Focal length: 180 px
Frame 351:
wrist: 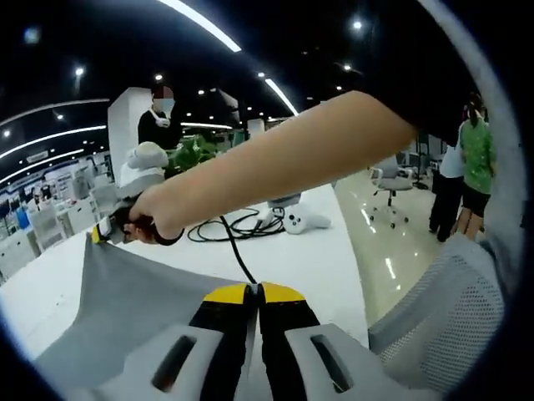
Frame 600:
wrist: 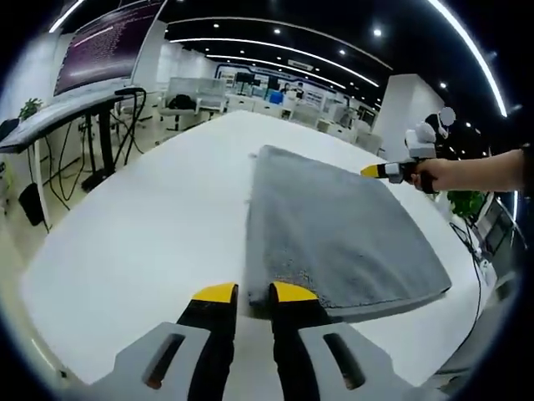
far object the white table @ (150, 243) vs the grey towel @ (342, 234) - The grey towel.
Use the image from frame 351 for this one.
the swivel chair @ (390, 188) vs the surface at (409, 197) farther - The surface at (409, 197).
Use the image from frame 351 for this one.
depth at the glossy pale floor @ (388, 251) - 1.51 m.
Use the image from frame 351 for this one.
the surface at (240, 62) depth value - 2.75 m.
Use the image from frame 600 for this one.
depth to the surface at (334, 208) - 0.25 m.
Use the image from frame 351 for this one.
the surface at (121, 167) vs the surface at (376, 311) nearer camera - The surface at (376, 311).
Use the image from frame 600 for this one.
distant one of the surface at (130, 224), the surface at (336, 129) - The surface at (336, 129).
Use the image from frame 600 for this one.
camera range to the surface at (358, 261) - 0.17 m.
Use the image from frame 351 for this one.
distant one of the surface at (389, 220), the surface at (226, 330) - The surface at (389, 220).
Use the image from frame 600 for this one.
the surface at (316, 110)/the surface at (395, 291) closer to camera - The surface at (395, 291).
